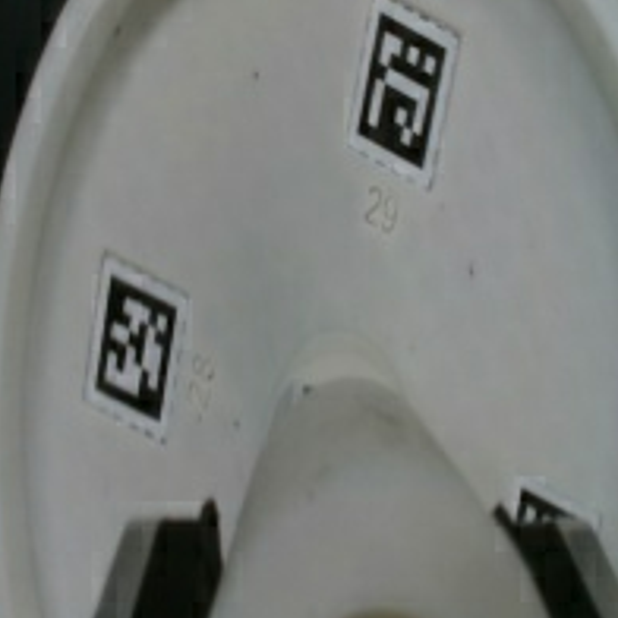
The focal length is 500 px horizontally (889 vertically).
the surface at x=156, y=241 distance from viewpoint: 148 mm
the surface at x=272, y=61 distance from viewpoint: 143 mm
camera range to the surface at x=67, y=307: 149 mm
